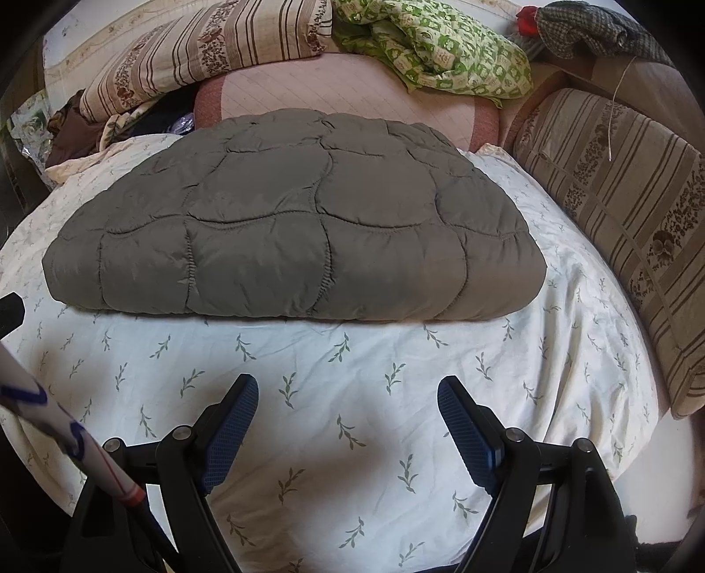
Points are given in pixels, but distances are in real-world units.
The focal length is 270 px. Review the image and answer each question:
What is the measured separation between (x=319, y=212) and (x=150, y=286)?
5.53 inches

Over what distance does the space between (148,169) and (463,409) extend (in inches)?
13.94

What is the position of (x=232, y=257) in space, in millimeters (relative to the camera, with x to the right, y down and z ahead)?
(-76, -31, 164)

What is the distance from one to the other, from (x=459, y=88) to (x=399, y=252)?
1.806 feet

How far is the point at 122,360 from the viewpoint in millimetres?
177

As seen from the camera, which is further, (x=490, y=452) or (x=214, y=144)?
(x=214, y=144)

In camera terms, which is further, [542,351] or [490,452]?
[542,351]

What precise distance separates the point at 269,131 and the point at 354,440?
29.6 centimetres

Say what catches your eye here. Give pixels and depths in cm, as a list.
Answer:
- grey quilted coat (287, 229): 16.7 cm

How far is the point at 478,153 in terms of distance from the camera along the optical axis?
565 mm

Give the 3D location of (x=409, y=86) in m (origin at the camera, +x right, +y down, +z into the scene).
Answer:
(0.140, -0.501, 0.462)

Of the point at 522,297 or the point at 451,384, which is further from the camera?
the point at 522,297

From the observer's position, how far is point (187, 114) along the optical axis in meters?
0.51

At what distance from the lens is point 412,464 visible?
157 mm

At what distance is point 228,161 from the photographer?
0.644ft

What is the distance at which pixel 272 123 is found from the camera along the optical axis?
9.82 inches

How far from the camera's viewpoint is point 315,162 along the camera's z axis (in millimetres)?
200

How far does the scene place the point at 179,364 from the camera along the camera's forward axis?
0.18 meters
